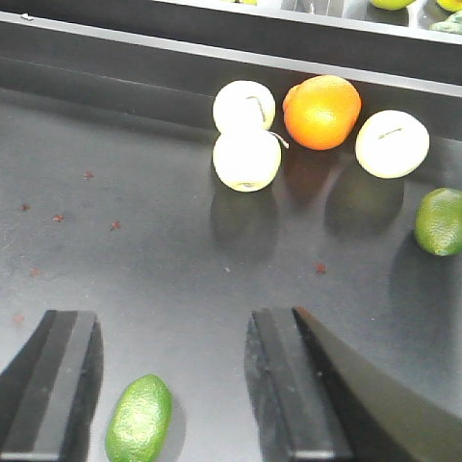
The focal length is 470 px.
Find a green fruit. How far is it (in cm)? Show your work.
Position in the image: (142, 411)
Endpoints: (115, 412), (166, 430)
Size in pixels = sqrt((166 - 115)**2 + (430 - 412)**2) = 54 px
Real size ~ 4.6 cm
Distance = focal length * real size / size in pixels = 470 * 4.6 / 54 = 40.0 cm
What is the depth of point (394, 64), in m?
0.72
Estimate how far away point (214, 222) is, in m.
0.58
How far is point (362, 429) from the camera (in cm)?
6.8
